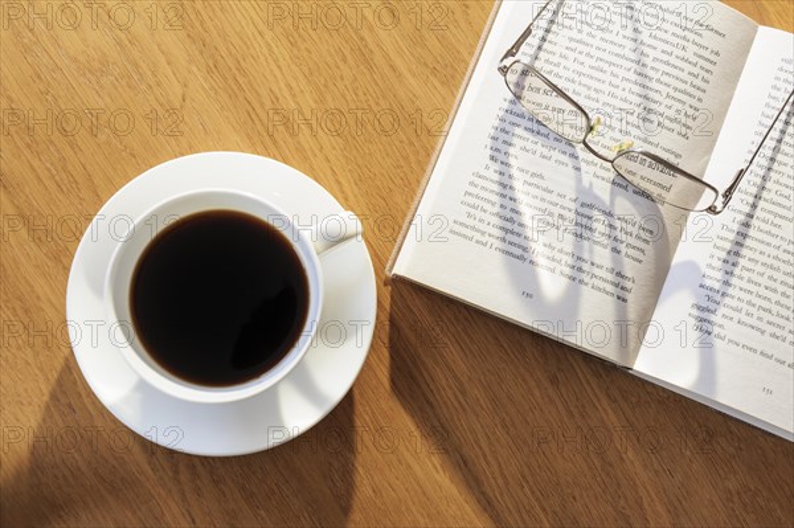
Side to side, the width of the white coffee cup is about 9.8 centimetres.
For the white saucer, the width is 15.0 centimetres.
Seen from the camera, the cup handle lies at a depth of 54.6 centimetres.
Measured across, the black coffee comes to 8.6 centimetres.
